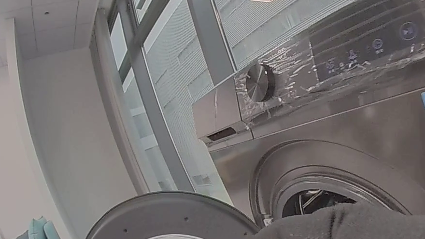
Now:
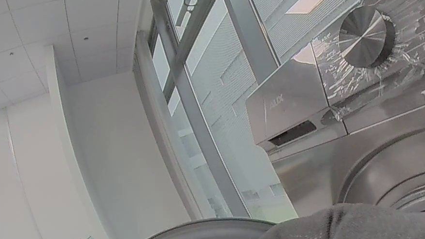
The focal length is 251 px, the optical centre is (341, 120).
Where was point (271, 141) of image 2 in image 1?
[209, 137]
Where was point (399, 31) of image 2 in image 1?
[277, 82]
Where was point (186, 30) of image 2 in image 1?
[146, 14]
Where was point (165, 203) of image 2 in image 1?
[115, 183]
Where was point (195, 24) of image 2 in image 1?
[155, 9]
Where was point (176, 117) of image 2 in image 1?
[129, 95]
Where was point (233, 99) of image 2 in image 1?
[186, 85]
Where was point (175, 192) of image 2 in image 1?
[125, 173]
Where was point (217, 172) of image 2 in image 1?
[168, 154]
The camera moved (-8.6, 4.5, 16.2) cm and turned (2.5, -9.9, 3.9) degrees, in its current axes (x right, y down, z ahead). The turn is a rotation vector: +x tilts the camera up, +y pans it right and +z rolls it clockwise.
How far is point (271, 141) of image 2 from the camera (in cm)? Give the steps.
Match in image 1: (209, 137)
Lens distortion: too large to triangulate
Depth by eye ≈ 40.5 cm
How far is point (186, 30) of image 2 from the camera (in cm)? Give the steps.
Match in image 1: (146, 14)
Lens distortion: too large to triangulate
Depth by eye ≈ 213.0 cm
